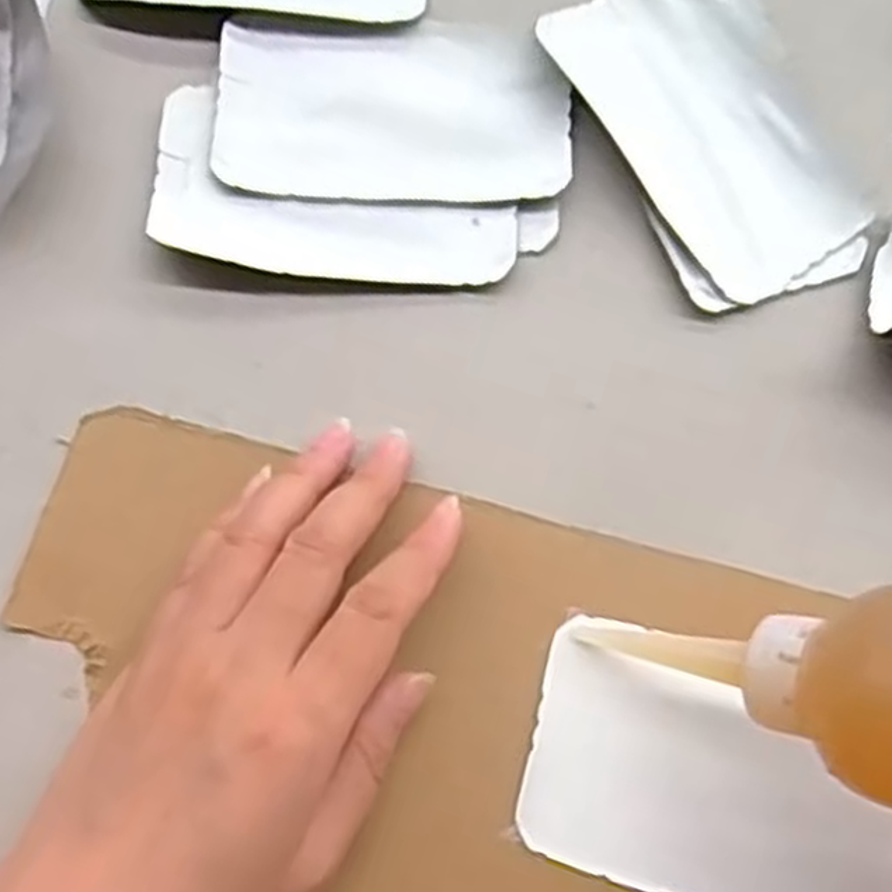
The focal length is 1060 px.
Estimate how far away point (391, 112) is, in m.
0.354
